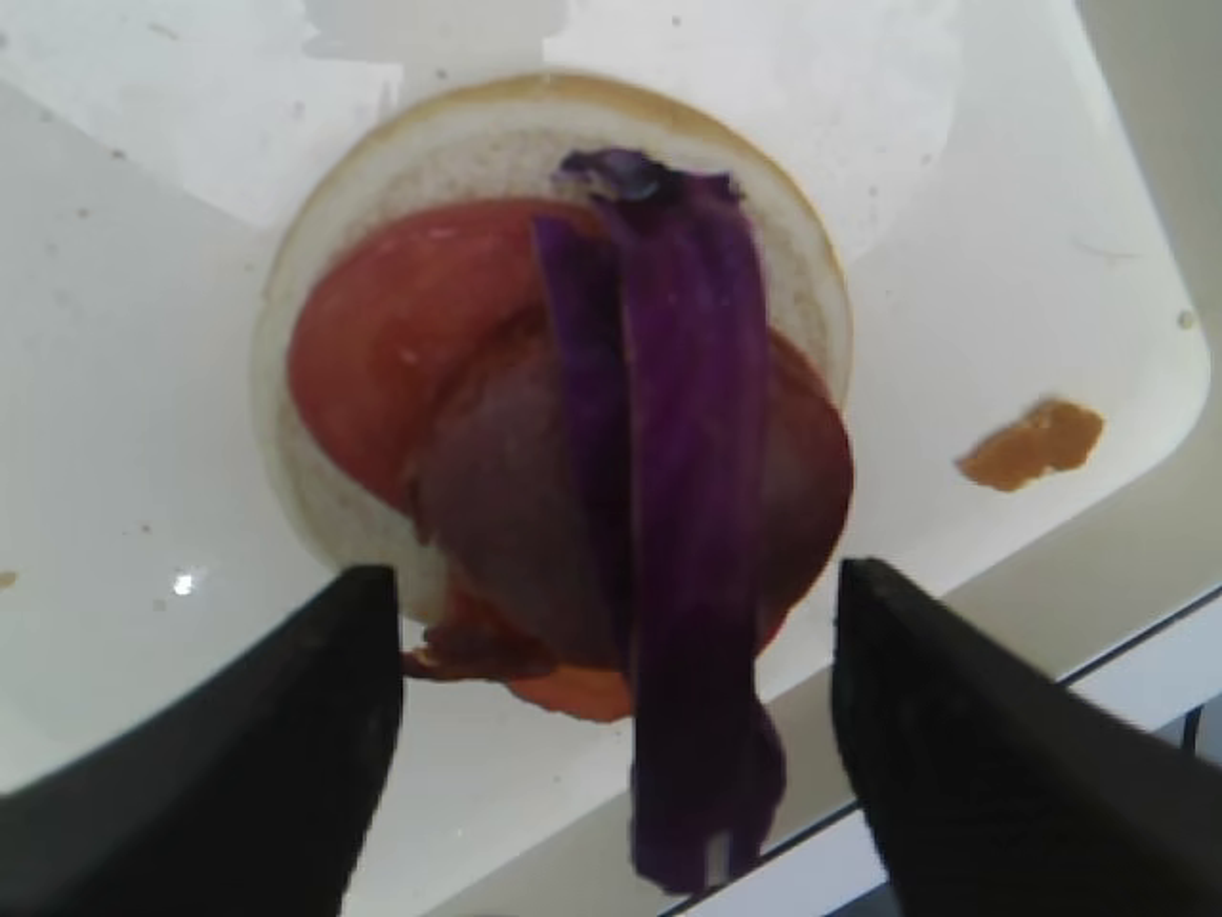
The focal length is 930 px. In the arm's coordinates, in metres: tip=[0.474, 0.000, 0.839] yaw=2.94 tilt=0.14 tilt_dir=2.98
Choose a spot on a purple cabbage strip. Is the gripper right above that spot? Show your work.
Purple cabbage strip: at (676, 533)
Where the gripper would land: (620, 630)
Gap right in the picture: about 0.005 m
Gap up in the picture: about 0.019 m
Picture right, in the arm's axes = (cos(yaw), sin(yaw)) = (cos(2.94), sin(2.94)) = (-0.980, 0.200)
Picture up, in the arm's axes = (-sin(yaw), cos(yaw)) = (-0.200, -0.980)
Move = gap right * picture right + gap up * picture up = 0.005 * (-0.980, 0.200) + 0.019 * (-0.200, -0.980) = (-0.009, -0.018) m
Goal = tip + move = (0.474, 0.000) + (-0.009, -0.018) = (0.465, -0.018) m
Distance to move = sqrt((-0.009)^2 + (-0.018)^2) = 0.02012 m
Lined up (within 0.02 m)? 0.02012 >= 0.02, so no
